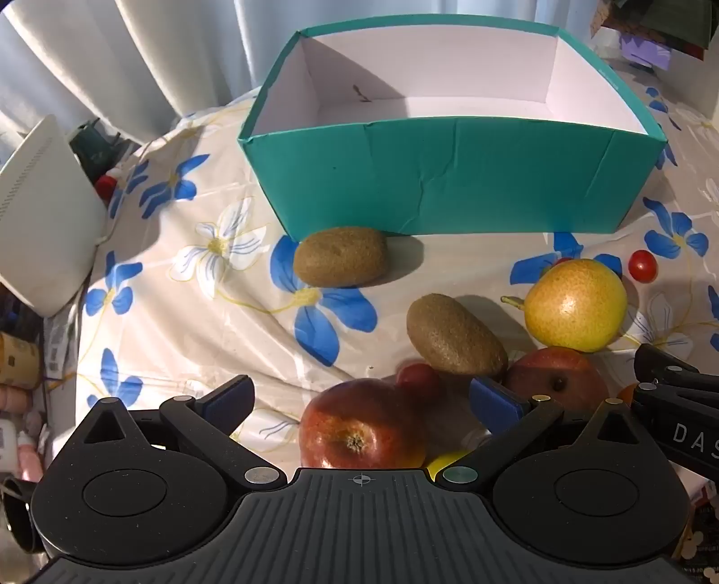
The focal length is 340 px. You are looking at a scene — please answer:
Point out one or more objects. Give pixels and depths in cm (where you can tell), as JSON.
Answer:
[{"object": "yellow fruit", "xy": [445, 461]}, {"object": "red apple", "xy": [360, 431], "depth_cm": 14.5}, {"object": "teal box", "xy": [450, 180], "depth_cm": 19.4}]

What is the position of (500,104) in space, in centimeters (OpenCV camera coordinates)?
(16.0, -21.8, 31.2)

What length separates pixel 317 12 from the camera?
34.7cm

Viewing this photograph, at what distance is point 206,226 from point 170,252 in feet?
0.146

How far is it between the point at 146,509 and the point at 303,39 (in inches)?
14.80

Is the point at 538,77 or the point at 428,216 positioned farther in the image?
the point at 538,77

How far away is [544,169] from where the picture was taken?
0.176 meters

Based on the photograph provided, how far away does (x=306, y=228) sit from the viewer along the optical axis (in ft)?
0.814

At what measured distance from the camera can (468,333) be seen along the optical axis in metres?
0.172

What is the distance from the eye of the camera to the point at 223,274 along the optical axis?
25.8cm

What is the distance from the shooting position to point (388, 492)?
57mm

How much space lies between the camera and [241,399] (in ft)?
0.384

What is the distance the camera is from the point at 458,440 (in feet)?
0.598

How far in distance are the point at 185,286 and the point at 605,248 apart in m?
0.358

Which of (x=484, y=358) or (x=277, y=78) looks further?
(x=277, y=78)

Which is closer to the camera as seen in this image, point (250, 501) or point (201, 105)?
point (250, 501)

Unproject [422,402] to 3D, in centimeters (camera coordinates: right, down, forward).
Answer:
(3.5, 5.9, 17.9)

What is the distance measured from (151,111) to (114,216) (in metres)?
0.194
